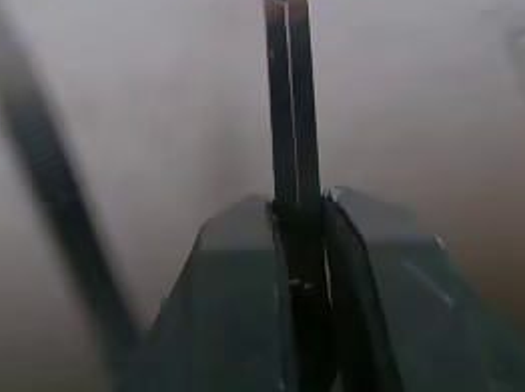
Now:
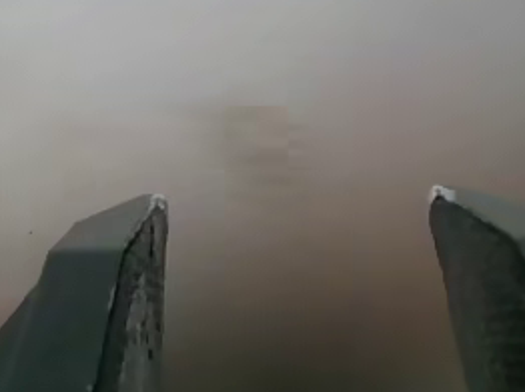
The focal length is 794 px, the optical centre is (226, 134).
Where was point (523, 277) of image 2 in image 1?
on the gripper
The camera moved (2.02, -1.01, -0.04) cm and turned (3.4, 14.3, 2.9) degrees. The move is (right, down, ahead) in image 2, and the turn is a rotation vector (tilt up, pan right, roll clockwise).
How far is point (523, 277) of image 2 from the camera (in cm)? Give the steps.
Match in image 1: it moves with the camera, so can't triangulate
Depth ~ 7.3 cm
